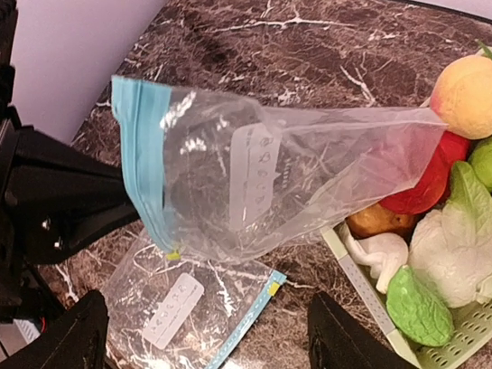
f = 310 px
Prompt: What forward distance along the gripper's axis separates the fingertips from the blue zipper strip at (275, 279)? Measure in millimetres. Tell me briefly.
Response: 161 millimetres more.

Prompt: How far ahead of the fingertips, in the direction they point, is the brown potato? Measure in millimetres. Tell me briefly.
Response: Close to 145 millimetres.

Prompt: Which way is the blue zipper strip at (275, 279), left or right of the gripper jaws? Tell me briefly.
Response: Right, no doubt.

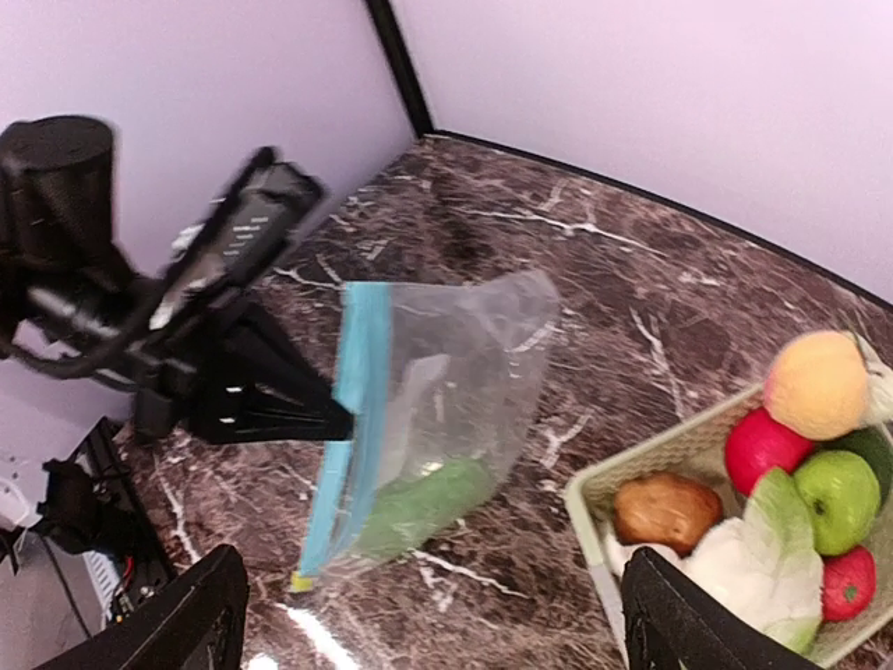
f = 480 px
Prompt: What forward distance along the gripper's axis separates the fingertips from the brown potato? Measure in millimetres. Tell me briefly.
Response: 159 millimetres more.

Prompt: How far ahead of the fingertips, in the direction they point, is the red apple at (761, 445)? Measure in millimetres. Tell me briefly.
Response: Close to 166 millimetres.

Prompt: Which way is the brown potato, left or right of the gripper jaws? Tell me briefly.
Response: Right, no doubt.

